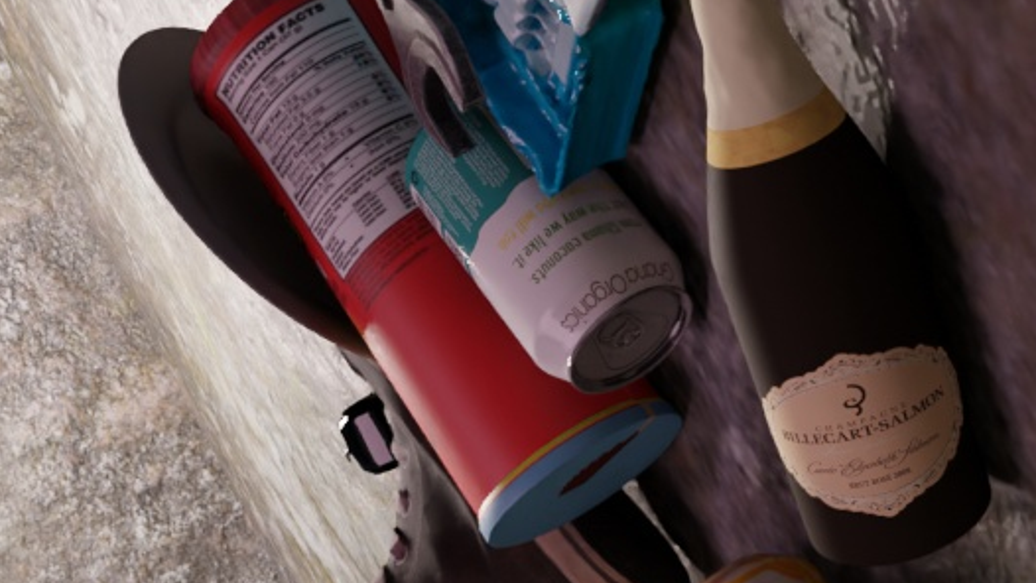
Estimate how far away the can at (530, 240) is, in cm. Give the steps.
Endpoints: (470, 116), (657, 367)
Physical span ≈ 10.0 cm
Span in pixels = √((657 − 470)² + (367 − 116)²) = 313 px
Focal length ≈ 1810 px
Distance from the camera = focal length × physical span / span in pixels = 1810 × 10.0 / 313 = 57.8 cm
